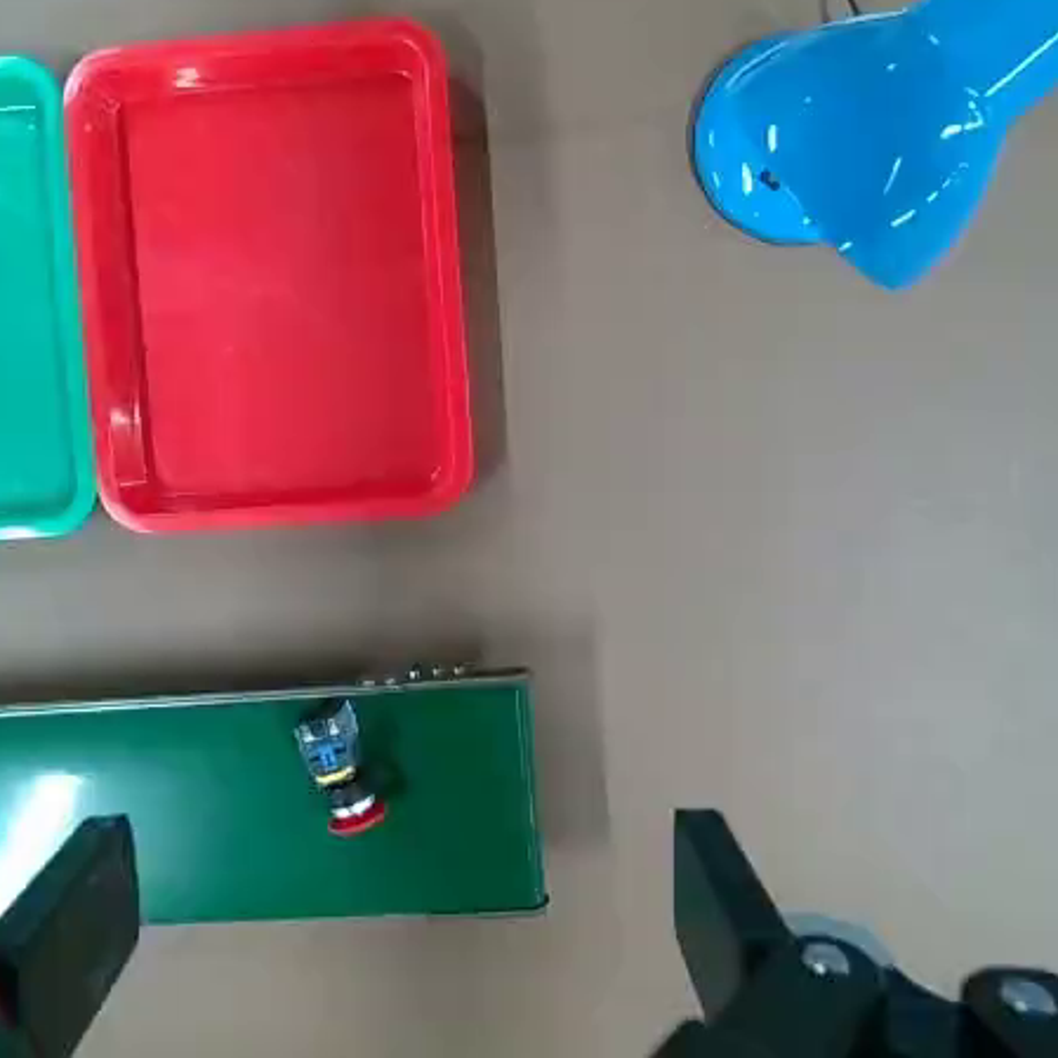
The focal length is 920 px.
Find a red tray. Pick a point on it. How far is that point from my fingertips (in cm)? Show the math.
Where the fingertips would meet: pixel (412, 816), depth ≈ 15.6 cm
Red tray: pixel (267, 234), depth ≈ 64.3 cm
Forward = object depth - fingertip depth = 64.3 - 15.6 = 48.7 cm
Right of the fingertips ≈ -12.9 cm
Down from the fingertips ≈ -24.0 cm
Total distance = √(forward² + right² + down²) = √(48.7² + (-12.9)² + (-24.0)²) = 55.8 cm
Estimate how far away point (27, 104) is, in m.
0.640
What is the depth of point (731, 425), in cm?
63.2
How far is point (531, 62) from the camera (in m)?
0.626
